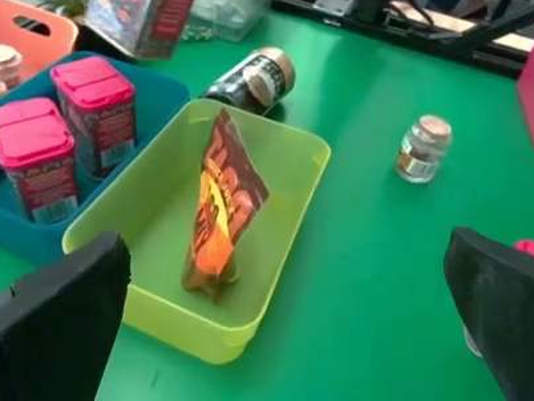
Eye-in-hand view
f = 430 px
How far from the camera would you say the lime-green tray at pixel 275,211 is? (in mm) Roughly is fine.
=> Around 376 millimetres.
